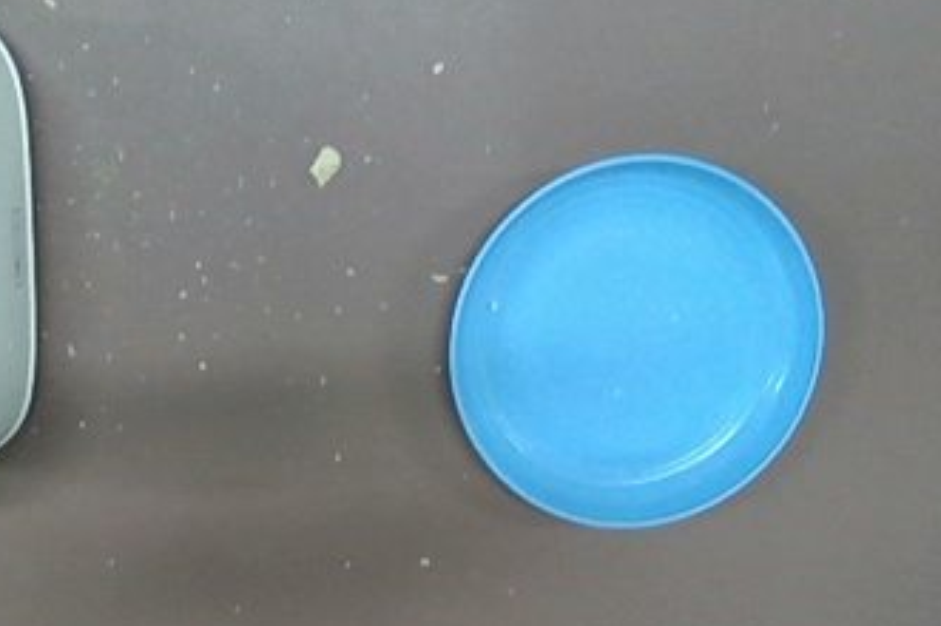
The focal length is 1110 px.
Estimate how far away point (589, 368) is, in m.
0.594
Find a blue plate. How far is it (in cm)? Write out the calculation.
Position in the image: (641, 314)
Edges: (450, 342), (823, 342)
Span in pixels = 823 - 450 = 373 px
Real span: about 19.7 cm
Depth = focal length * real span / span in pixels = 1110 * 19.7 / 373 = 58.6 cm
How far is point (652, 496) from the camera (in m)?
0.607
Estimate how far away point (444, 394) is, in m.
0.601
